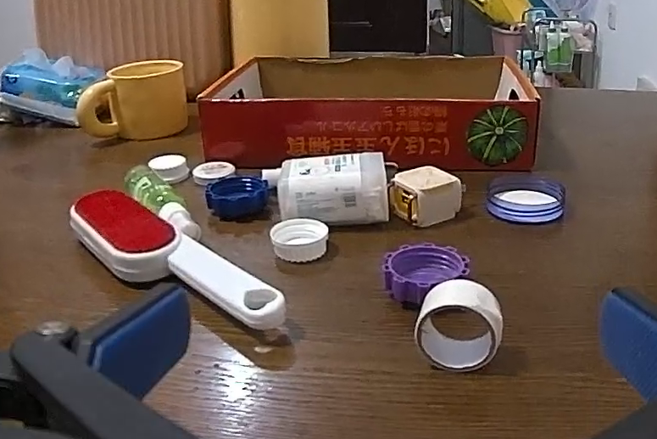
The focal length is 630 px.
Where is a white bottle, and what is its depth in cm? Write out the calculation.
Position in the image: (336, 187)
Opposite edges: (278, 195), (386, 186)
Apparent size = sqrt((386 - 278)^2 + (195 - 186)^2) = 108 px
True size: about 8.3 cm
Depth = focal length * true size / apparent size = 630 * 8.3 / 108 = 48.4 cm
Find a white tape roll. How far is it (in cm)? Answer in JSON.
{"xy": [463, 355], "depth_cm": 32.7}
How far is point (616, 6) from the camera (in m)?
2.066
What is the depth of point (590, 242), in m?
0.470
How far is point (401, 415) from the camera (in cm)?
29.3
